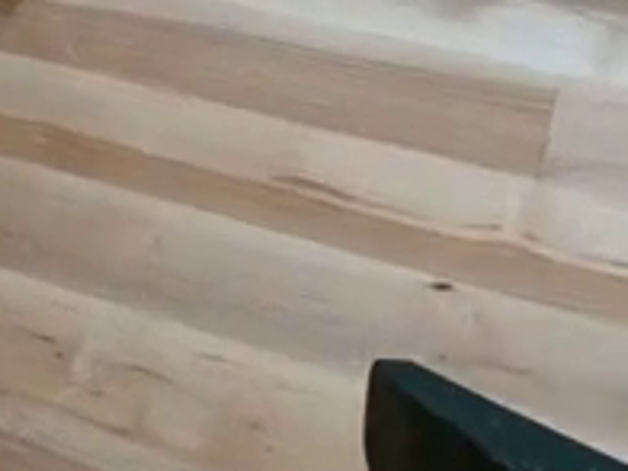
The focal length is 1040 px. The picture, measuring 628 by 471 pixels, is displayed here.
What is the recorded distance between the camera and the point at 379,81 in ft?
1.354

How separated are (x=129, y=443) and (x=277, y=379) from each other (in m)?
0.056

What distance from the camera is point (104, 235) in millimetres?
390

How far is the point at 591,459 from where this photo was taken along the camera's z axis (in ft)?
0.287

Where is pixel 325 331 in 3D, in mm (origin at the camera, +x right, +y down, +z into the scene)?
(2, 34, 379)

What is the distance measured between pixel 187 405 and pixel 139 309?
4.0 centimetres

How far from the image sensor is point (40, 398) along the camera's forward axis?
36.7 cm

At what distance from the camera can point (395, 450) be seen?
0.101 metres

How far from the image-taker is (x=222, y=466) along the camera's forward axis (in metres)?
0.361

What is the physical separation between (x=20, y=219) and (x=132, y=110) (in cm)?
6.2

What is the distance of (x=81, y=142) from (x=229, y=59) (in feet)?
0.220

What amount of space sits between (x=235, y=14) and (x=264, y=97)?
4.0 centimetres

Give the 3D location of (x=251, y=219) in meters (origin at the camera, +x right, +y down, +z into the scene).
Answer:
(-0.024, -0.006, 0.393)

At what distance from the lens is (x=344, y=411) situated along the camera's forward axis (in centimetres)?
36.9

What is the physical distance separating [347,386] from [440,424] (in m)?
0.281

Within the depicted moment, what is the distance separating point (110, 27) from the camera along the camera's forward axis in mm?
421

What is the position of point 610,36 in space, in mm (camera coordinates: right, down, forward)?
(105, -74, 419)

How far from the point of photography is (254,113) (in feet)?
1.341
